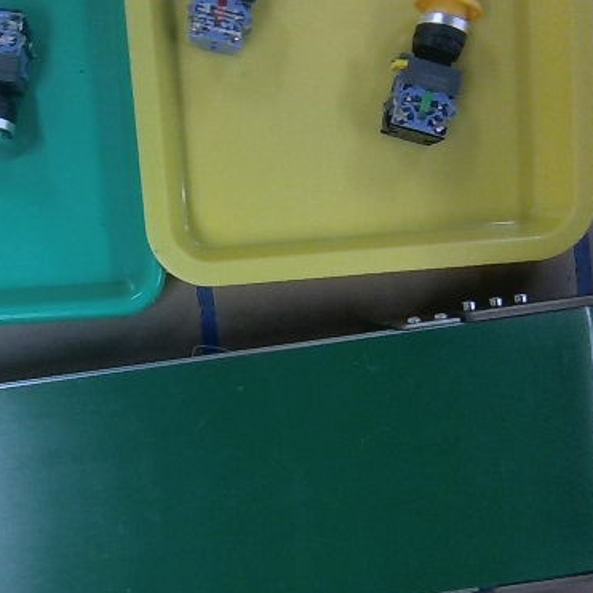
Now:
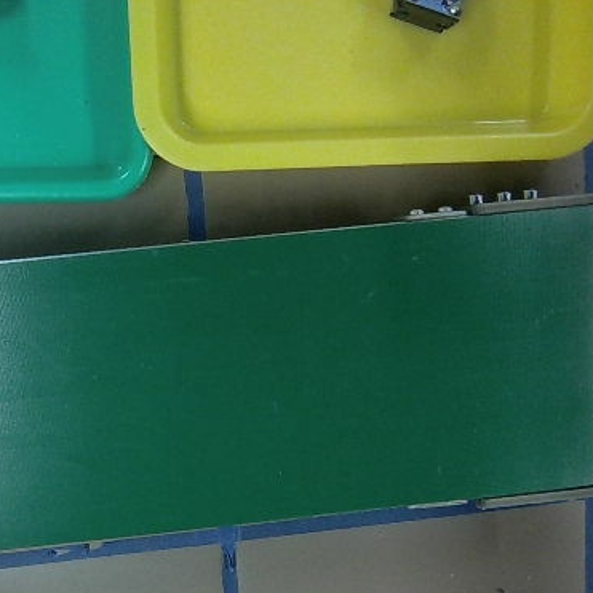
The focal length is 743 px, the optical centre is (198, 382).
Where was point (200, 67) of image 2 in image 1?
[207, 189]
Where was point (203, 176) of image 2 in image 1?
[214, 290]
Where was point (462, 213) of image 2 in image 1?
[457, 320]
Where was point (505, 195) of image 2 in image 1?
[497, 301]
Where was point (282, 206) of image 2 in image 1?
[288, 311]
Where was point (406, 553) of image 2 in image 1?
out of view
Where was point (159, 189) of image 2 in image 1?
[173, 302]
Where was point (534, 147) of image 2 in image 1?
[524, 250]
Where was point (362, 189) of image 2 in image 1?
[363, 292]
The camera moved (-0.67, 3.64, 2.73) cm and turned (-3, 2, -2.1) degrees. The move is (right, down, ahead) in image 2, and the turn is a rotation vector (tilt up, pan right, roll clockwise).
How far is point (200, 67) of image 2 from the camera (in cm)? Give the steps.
In image 1: (207, 189)
Lens distortion: small
Without the rotation = (207, 189) rotated by (3, -2, 2.1) degrees = (189, 147)
Shift in y = 147 - 67 = 80 px
Pixels from centre = 147 - 382 = -235 px
Depth = (focal length * move down - pixels from centre * move ahead) / shift = (743 * 3.64 - (-235) * 2.73) / 80 = (2704.52 - (-641.55)) / 80 = 3346.07 / 80 = 41.8 cm
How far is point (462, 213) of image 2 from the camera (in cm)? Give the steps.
In image 1: (457, 320)
Lens distortion: small
Without the rotation = (457, 320) rotated by (3, -2, 2.1) degrees = (432, 291)
Shift in y = 291 - 213 = 78 px
Pixels from centre = 291 - 382 = -91 px
Depth = (focal length * move down - pixels from centre * move ahead) / shift = (743 * 3.64 - (-91) * 2.73) / 78 = (2704.52 - (-248.43)) / 78 = 2952.95 / 78 = 37.9 cm
